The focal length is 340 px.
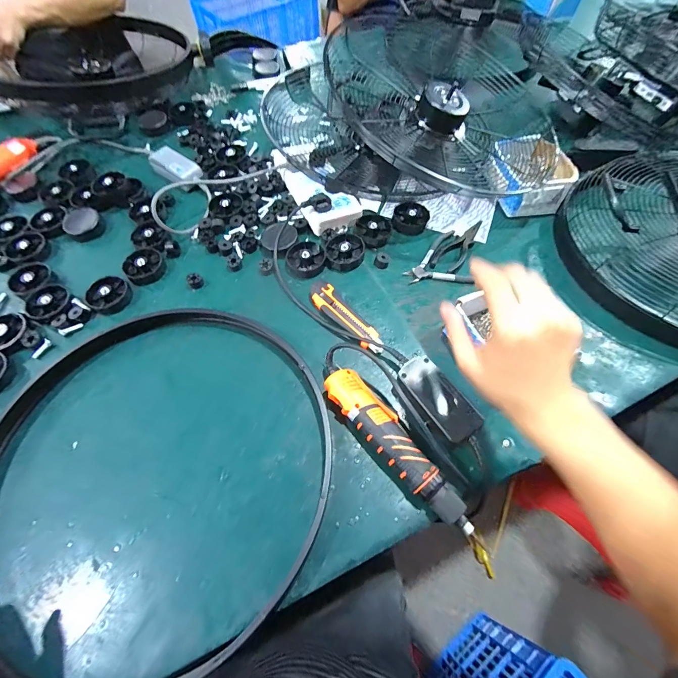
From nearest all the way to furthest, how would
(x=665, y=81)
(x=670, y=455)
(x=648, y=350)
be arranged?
(x=648, y=350), (x=670, y=455), (x=665, y=81)

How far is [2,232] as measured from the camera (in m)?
0.620

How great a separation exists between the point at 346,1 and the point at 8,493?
1.432 meters

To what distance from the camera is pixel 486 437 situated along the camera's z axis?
438 mm

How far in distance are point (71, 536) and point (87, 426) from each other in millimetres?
133

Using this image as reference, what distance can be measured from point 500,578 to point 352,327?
0.917m

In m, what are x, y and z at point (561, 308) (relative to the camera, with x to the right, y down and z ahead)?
(0.186, -0.026, 0.285)

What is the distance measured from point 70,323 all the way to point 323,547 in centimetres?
51.0

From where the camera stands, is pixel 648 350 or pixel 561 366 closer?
pixel 561 366

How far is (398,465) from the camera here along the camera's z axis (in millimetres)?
402

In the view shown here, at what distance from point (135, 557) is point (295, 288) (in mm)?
415

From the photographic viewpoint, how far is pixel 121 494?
1.395 ft

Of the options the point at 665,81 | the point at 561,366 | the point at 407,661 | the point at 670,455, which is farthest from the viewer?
the point at 665,81

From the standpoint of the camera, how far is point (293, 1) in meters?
1.943

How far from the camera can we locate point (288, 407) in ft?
1.557

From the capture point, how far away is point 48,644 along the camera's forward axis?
0.349 m

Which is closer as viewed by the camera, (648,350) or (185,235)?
(648,350)

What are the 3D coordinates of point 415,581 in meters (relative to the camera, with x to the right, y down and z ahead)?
(0.217, 0.691, 0.970)

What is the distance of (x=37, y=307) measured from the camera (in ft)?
1.790

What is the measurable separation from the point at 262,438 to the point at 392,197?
514 mm

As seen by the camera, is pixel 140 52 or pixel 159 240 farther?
pixel 140 52

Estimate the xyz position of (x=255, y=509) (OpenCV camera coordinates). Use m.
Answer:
(-0.102, 0.207, 0.415)

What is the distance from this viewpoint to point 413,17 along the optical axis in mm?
926
